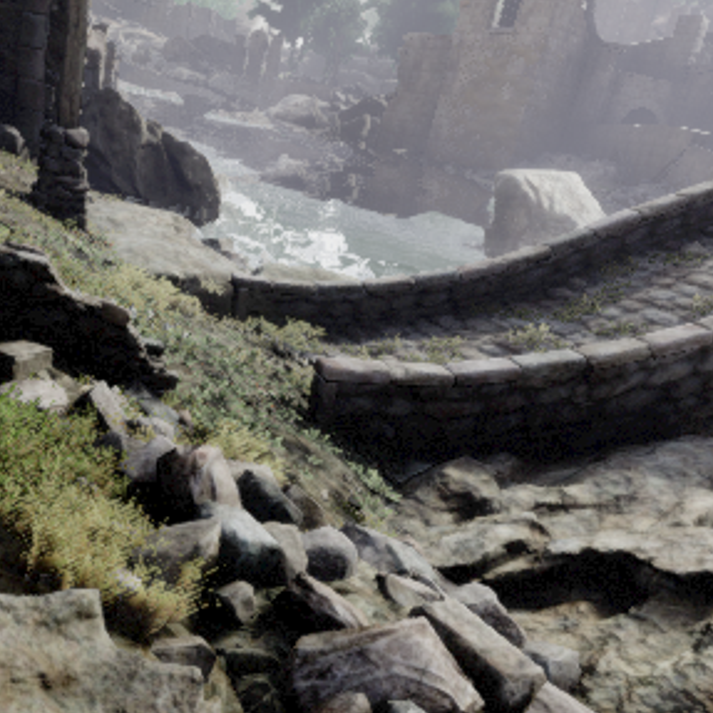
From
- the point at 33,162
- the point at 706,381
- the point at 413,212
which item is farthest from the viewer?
the point at 413,212

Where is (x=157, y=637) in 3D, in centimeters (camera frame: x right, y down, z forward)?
(-92, 131, 348)

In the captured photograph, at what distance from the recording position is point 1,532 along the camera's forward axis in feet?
11.7

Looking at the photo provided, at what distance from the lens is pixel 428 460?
8.49m

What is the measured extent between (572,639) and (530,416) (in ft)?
11.1

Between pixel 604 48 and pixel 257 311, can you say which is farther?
pixel 604 48

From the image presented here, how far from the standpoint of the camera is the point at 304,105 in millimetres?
58085

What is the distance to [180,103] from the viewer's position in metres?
57.3

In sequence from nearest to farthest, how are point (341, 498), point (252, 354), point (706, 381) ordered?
point (341, 498) < point (252, 354) < point (706, 381)

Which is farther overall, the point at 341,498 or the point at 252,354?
the point at 252,354

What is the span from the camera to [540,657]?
206 inches

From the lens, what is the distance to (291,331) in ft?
34.5

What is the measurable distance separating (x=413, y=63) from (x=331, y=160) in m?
8.24

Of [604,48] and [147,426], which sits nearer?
[147,426]

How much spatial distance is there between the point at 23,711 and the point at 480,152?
4821cm

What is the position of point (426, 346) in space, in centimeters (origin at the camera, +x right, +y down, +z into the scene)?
(85, -8, 1118)

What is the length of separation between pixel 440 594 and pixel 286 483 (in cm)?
143

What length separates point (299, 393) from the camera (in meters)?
8.39

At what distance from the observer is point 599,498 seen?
25.4 ft

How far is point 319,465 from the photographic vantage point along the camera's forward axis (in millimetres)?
7035

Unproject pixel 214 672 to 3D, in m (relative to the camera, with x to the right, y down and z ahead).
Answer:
(-0.67, 1.49, 3.57)

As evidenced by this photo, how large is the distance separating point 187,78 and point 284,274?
71460mm

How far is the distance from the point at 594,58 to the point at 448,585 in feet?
153
